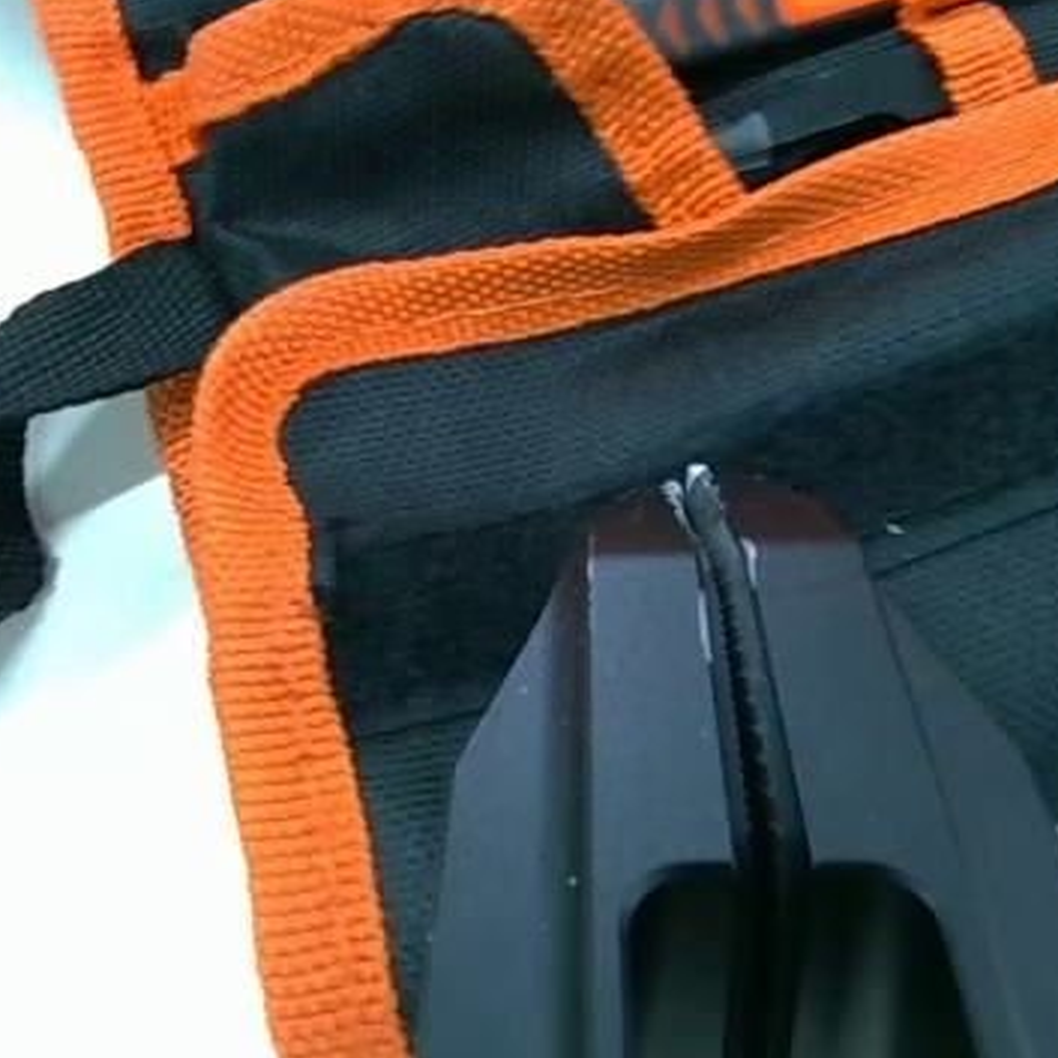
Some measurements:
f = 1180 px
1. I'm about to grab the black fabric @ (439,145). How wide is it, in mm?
Best guess: 23mm.
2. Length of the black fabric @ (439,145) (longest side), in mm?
It comes to about 43mm.
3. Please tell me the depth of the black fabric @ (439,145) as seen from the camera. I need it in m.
About 0.123m from the camera.
